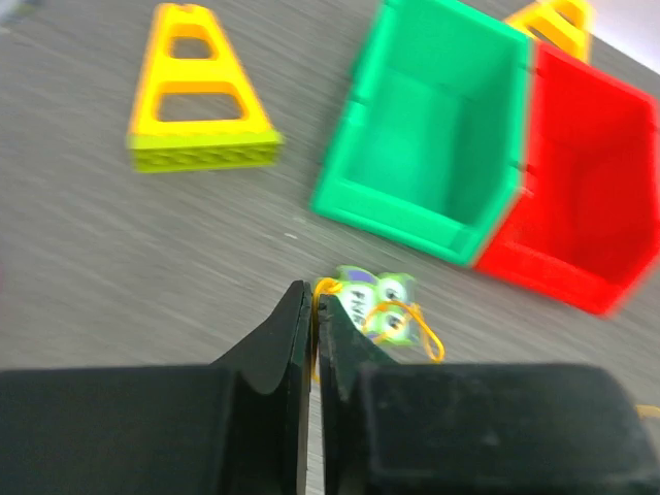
What's the forward offset of the red plastic bin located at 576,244 from the fingertips along the tool axis (cm)?
Answer: 16.4cm.
Distance of the block located at 225,143 from the lens (cm)?
Answer: 29.6cm.
left shift needed to align gripper with the red plastic bin? Reply YES or NO.
Answer: NO.
